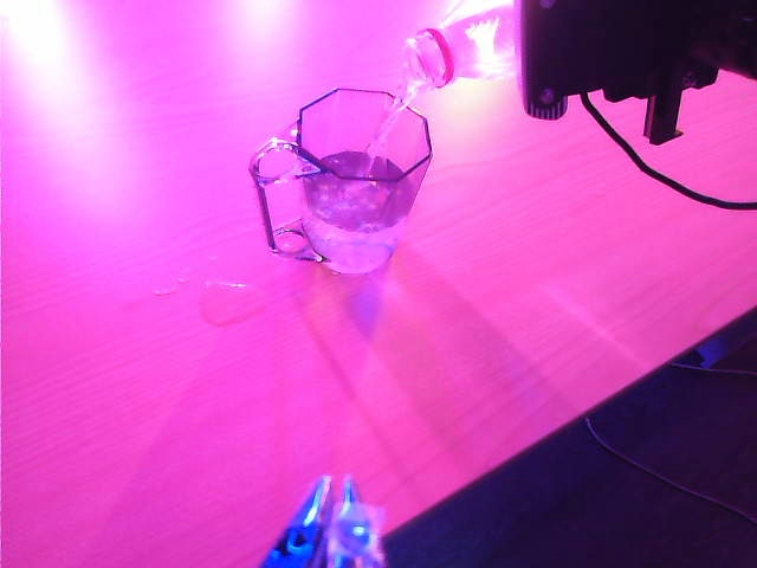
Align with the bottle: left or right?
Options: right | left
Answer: right
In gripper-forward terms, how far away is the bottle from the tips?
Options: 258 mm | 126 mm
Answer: 258 mm
